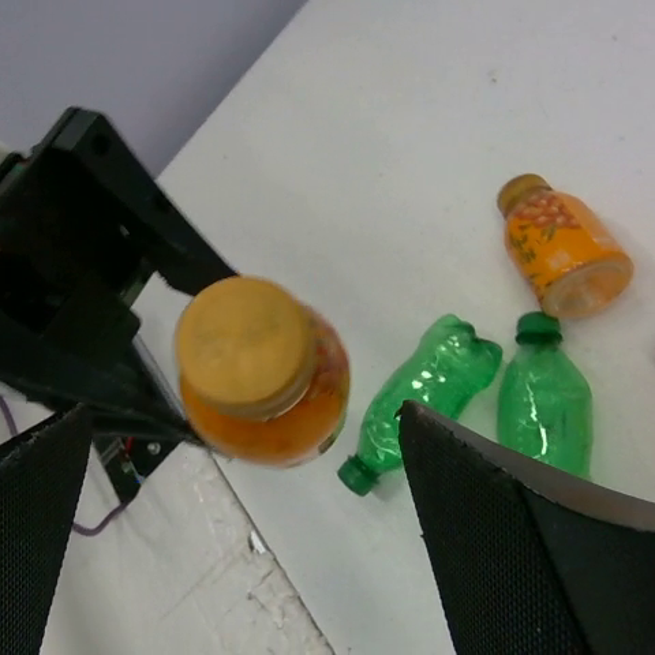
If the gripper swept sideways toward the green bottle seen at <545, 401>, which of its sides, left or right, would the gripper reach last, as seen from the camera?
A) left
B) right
B
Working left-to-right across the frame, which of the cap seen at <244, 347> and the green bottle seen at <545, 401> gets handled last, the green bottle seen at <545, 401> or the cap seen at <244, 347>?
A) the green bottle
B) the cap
A
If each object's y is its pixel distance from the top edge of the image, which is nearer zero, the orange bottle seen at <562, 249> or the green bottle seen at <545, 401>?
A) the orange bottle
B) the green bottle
A
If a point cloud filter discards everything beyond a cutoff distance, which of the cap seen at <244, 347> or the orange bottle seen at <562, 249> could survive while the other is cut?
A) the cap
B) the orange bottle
A
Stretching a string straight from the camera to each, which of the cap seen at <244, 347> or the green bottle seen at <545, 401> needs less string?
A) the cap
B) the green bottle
A
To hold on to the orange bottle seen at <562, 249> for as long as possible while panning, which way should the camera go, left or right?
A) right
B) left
A
